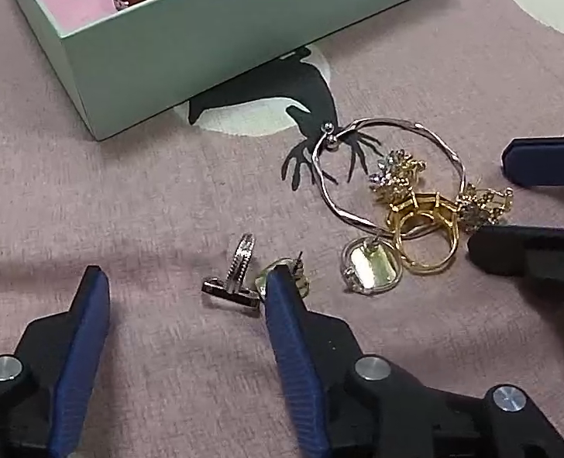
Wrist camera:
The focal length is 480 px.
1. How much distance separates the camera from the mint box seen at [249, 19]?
6.4 in
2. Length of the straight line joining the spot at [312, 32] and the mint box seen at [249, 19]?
1.5 in
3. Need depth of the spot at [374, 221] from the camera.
5.9 in
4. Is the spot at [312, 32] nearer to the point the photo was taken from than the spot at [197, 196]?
no
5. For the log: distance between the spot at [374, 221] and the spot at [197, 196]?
2.2 in
